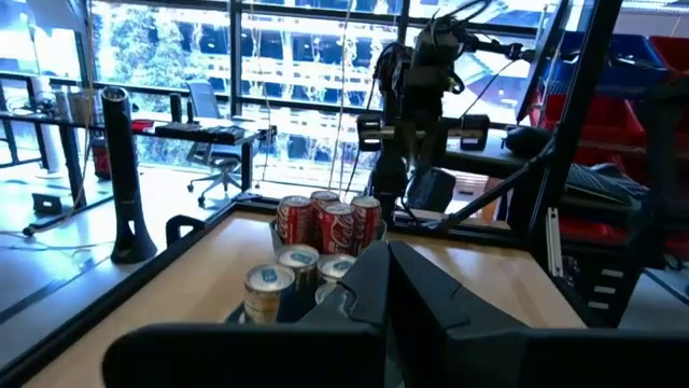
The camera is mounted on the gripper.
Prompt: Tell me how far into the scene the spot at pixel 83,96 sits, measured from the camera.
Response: 2.54 m

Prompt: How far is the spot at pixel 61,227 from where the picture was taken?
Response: 2.55 m

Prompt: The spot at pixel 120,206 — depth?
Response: 2.20 m

